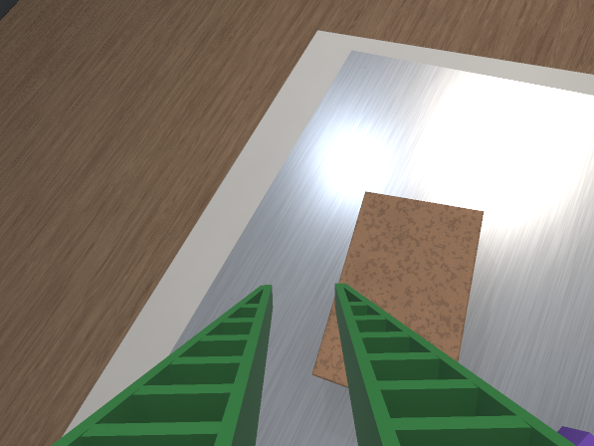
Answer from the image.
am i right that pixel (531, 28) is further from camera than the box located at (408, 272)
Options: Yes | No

Yes

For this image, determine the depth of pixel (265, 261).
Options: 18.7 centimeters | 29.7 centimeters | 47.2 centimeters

29.7 centimeters

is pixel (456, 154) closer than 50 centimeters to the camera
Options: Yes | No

Yes

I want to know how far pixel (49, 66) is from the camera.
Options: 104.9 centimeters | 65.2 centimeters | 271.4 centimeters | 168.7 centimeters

168.7 centimeters

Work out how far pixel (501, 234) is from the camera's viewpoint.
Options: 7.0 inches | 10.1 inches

10.1 inches

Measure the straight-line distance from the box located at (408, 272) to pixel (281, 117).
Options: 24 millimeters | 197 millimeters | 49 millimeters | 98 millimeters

197 millimeters

